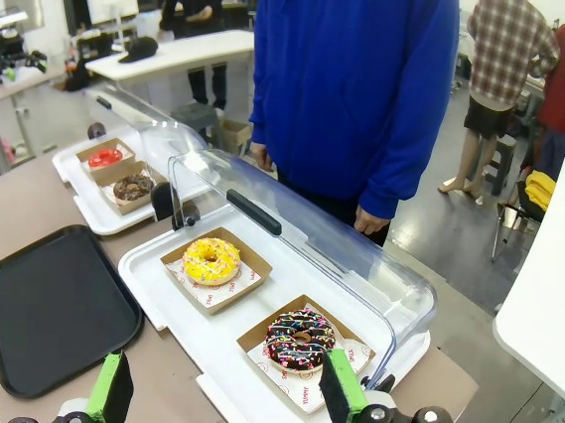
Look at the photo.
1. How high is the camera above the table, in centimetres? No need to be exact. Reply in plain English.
The camera is 45 centimeters above the table.
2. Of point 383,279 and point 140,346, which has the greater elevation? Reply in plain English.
The one that's higher is point 383,279.
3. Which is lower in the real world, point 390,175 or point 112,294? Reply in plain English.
The one that's lower is point 112,294.
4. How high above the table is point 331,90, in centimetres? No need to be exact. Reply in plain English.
Relative to the table, the height of point 331,90 is 24 centimeters.
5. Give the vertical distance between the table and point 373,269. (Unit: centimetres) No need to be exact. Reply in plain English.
Relative to the table, the height of point 373,269 is 17 centimeters.
